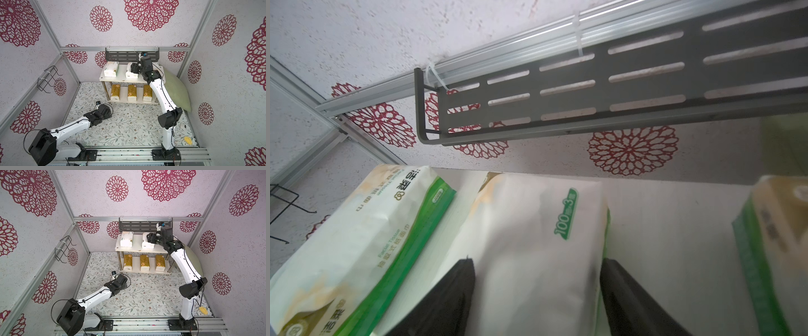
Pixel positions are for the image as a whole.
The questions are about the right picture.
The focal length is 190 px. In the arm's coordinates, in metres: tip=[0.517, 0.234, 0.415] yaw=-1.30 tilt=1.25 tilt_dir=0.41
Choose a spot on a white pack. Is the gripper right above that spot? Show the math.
White pack: at (357, 247)
Where the gripper would land: (562, 293)
Gap right in the picture ≈ -0.146 m
Gap up in the picture ≈ 0.026 m
Picture right, in the arm's axes = (cos(yaw), sin(yaw)) = (cos(-1.30), sin(-1.30)) = (0.267, -0.964)
Picture up, in the arm's axes = (-sin(yaw), cos(yaw)) = (0.964, 0.267)
Move = gap right × picture right + gap up × picture up = -0.146 × (0.267, -0.964) + 0.026 × (0.964, 0.267) = (-0.014, 0.148) m
New position = tip + move = (0.517, 0.234) + (-0.014, 0.148) = (0.503, 0.382) m
Length of the move = √((-0.014)² + 0.148²) = 0.149 m
Lined up (within 0.02 m)? 0.149 ≥ 0.02, so no
